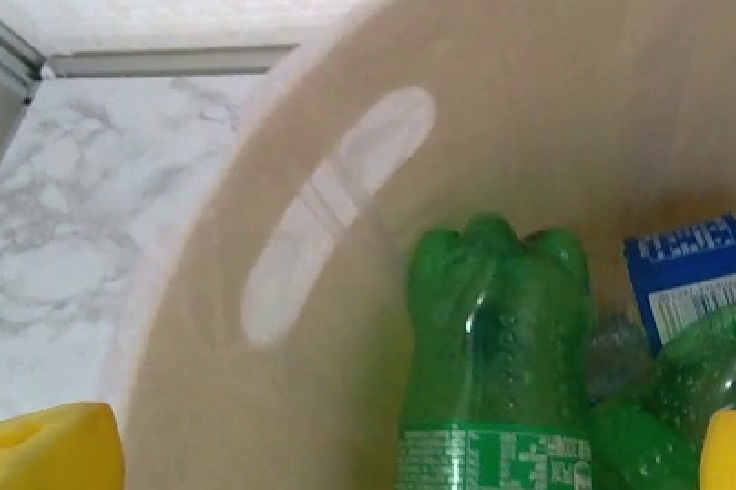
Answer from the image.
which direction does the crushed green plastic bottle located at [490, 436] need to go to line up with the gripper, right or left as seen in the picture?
left
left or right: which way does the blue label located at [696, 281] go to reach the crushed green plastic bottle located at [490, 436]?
left
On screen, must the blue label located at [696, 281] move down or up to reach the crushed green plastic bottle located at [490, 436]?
down
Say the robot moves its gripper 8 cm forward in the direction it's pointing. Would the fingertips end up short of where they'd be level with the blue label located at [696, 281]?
yes
